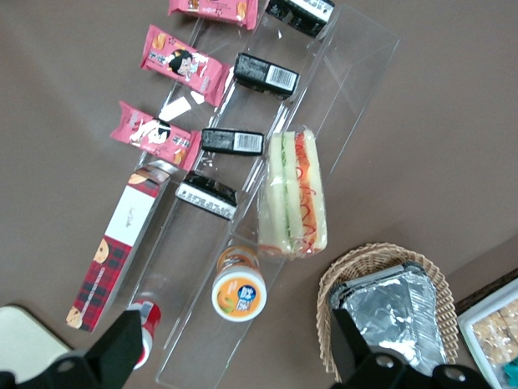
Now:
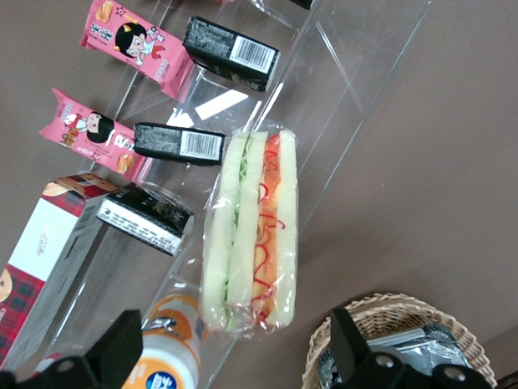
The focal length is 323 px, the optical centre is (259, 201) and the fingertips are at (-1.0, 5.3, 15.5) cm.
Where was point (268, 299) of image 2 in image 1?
[313, 234]
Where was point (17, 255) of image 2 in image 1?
[111, 228]
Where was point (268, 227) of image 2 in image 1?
[306, 194]
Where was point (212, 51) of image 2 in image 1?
[254, 77]
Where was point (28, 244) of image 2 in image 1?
[119, 220]
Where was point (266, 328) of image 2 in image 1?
[311, 251]
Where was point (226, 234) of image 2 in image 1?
[282, 200]
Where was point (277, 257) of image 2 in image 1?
[314, 211]
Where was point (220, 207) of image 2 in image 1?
[275, 183]
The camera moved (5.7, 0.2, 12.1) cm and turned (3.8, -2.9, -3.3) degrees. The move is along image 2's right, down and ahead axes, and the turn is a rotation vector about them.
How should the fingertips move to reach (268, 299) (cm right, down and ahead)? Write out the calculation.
In image 1: (313, 234)
Lens distortion: small
With the camera's turn undone = (313, 234) rotated by (-3.8, 2.9, 3.3) degrees = (328, 260)
Disparity in x = 328 − 268 = 60 px
Pixels from centre = 328 − 259 = 69 px
Depth = (focal length × move right − pixels from centre × move ahead) ÷ disparity = (323 × 5.7 − 69 × 12.1) ÷ 60 = (1841.1 − 834.9) ÷ 60 = 1006.2 ÷ 60 = 16.8 cm
Right of the camera = (x − centre x) × depth ÷ focal length = (268 − 259) × 16.8 ÷ 323 = 0.5 cm
Down from the camera = (y − centre y) × depth ÷ focal length = (299 − 201) × 16.8 ÷ 323 = 5.1 cm
From the fingertips = (right, down, depth) − fingertips = (0.5, 5.1, 16.8) − (-1.0, 5.3, 15.5) = (1.5, -0.2, 1.3) cm
Would closing now pinch that exact spot? maybe
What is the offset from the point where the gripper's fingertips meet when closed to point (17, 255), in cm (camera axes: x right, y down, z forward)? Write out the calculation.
In image 1: (111, 228)
Lens distortion: small
With the camera's turn undone = (111, 228) rotated by (-3.8, 2.9, 3.3) degrees = (128, 241)
Disparity in x = 128 − 17 = 111 px
Pixels from centre = 128 − 259 = -131 px
Depth = (focal length × move right − pixels from centre × move ahead) ÷ disparity = (323 × 5.7 − (-131) × 12.1) ÷ 111 = (1841.1 − (-1585.1)) ÷ 111 = 3426.2 ÷ 111 = 30.9 cm
Right of the camera ≈ -23.5 cm
Down from the camera ≈ 5.3 cm
From the fingertips = (right, down, depth) − fingertips = (-23.5, 5.3, 30.9) − (-1.0, 5.3, 15.5) = (-22.5, 0.0, 15.4) cm
Would closing now pinch that exact spot? no
